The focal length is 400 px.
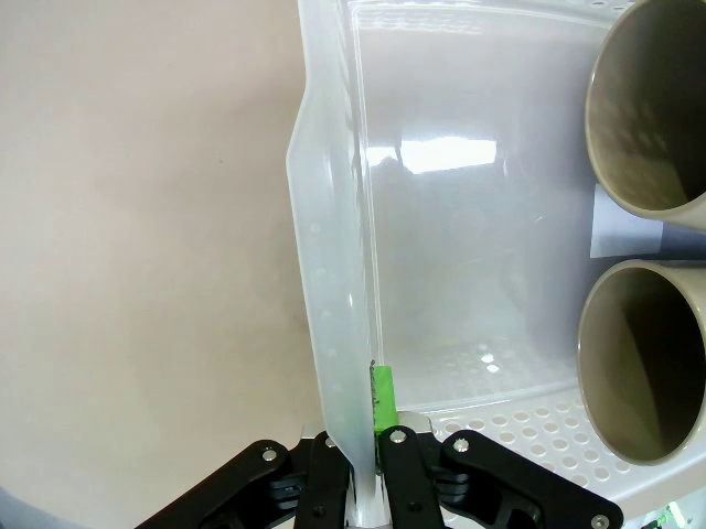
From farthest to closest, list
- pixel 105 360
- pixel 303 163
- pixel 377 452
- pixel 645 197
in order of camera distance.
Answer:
pixel 105 360 → pixel 645 197 → pixel 377 452 → pixel 303 163

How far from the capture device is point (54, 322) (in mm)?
197

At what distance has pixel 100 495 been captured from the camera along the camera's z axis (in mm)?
250

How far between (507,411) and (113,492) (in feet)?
0.982

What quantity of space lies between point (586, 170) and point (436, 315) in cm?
9.9

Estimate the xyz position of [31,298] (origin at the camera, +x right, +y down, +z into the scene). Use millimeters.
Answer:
(-201, 17, 193)

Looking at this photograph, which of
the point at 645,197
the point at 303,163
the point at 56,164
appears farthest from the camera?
the point at 56,164

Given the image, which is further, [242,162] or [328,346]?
[242,162]

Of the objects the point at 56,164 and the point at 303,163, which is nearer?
the point at 303,163

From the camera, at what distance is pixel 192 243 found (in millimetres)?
178

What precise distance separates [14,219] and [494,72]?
268mm

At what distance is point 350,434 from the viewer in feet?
0.314

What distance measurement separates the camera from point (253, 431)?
0.213m

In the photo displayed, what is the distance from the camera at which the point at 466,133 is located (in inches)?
6.06

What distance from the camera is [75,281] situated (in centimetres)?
18.7

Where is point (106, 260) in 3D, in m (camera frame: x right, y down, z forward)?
(-0.129, -0.005, 0.182)

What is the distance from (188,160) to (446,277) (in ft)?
0.419

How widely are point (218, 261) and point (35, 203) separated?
12.1 cm

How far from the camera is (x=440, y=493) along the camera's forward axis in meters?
0.092

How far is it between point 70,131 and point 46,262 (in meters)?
0.078

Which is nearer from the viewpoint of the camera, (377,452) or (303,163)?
(303,163)

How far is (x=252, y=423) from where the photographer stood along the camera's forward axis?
21.1cm

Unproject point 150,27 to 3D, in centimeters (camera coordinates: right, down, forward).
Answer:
(-9.3, -11.2, 14.4)
